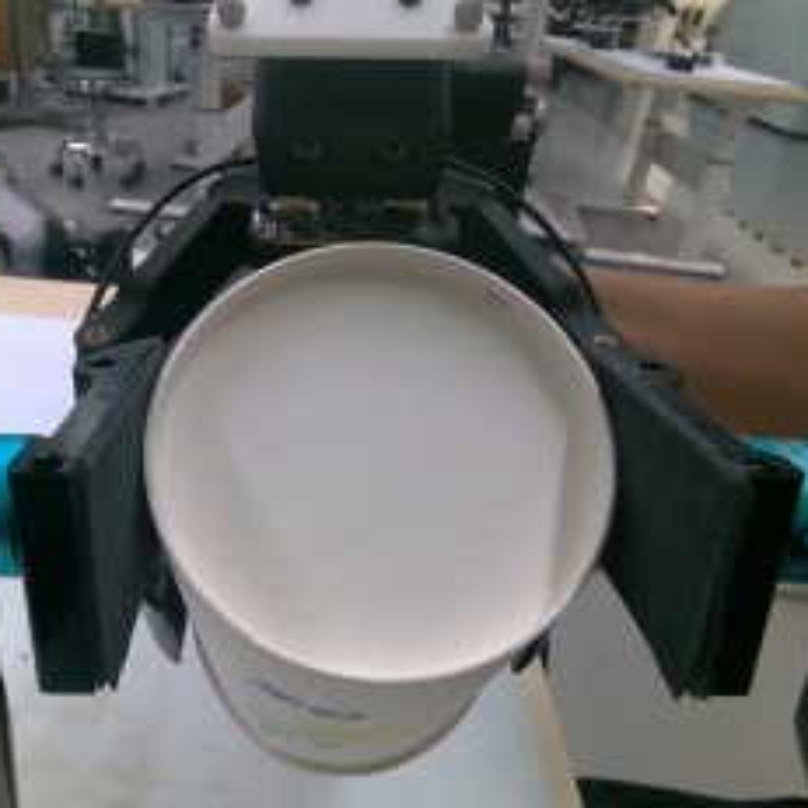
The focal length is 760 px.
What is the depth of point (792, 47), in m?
4.530
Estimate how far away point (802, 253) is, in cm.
305.5
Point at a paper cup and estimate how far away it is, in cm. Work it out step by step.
Location: (379, 452)
Edge pixels: (176, 568), (606, 420)
Apparent size = sqrt((606 - 176)**2 + (568 - 420)**2) = 455 px
Physical size ~ 4.8 cm
Distance from the camera = focal length * physical size / apparent size = 760 * 4.8 / 455 = 8.0 cm
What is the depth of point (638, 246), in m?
3.030
